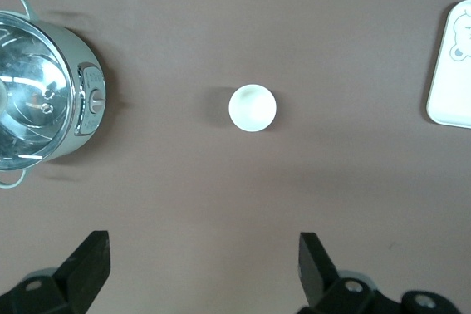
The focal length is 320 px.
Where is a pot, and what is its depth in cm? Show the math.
Location: (31, 86)
Edge pixels: (30, 7), (30, 169)
Apparent span = 169 - 7 = 162 px
Physical span: about 24.9 cm
Depth = focal length * physical span / apparent span = 320 * 24.9 / 162 = 49.2 cm
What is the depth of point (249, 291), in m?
0.661
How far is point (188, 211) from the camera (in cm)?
64.2
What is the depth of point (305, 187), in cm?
62.5
